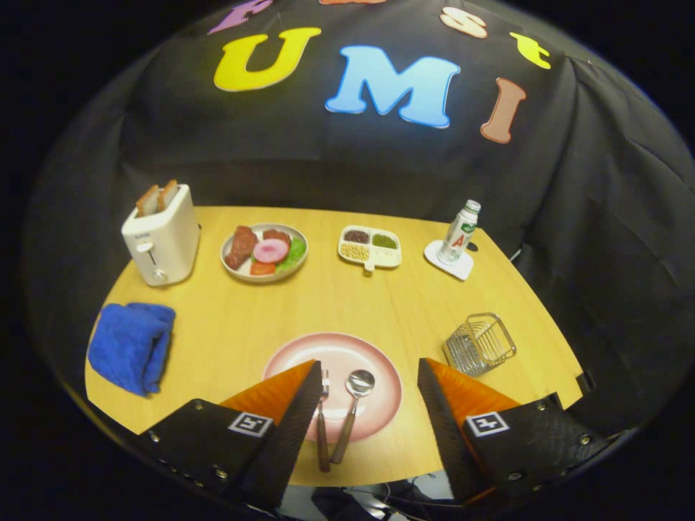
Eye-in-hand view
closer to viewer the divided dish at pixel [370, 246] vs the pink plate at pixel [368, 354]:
the pink plate
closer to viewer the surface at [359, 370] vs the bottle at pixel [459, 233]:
the surface at [359, 370]
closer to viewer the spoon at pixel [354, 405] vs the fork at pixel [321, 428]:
the fork
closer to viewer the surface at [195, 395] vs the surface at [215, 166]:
the surface at [195, 395]
